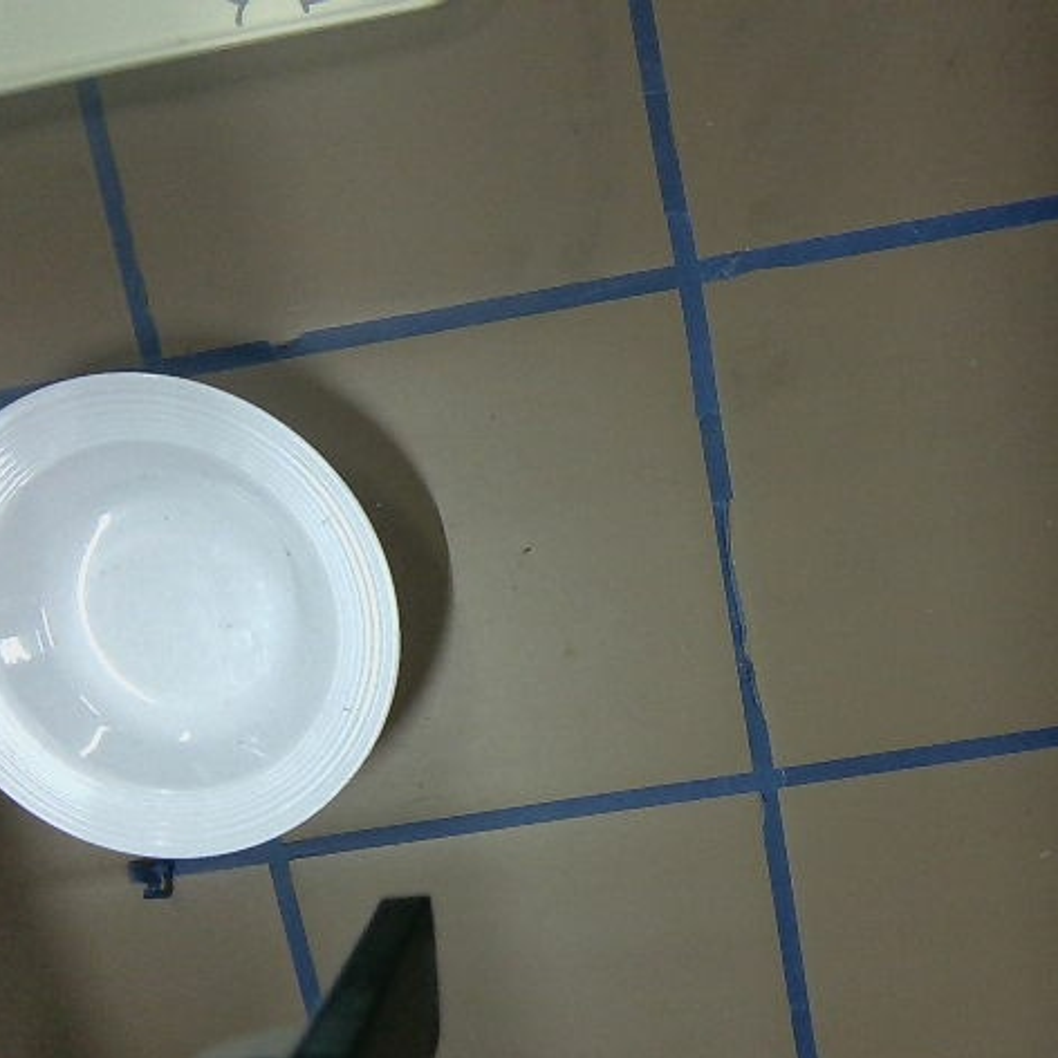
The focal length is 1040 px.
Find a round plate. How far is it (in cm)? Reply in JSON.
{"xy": [173, 617], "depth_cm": 48.4}
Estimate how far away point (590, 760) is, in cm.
50.1
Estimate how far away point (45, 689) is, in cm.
47.9
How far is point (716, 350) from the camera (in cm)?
46.4
